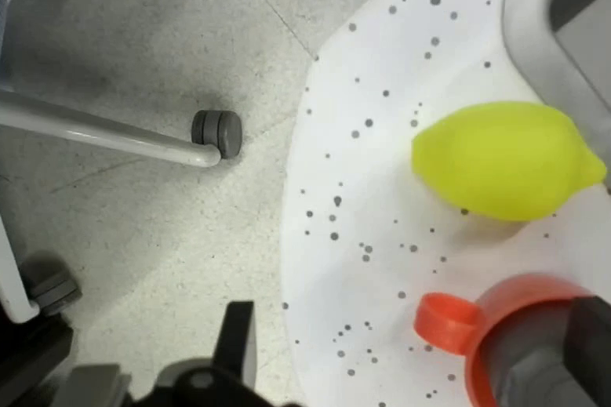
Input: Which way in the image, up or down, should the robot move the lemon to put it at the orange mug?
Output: Down.
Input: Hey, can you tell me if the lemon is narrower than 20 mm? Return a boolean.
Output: False
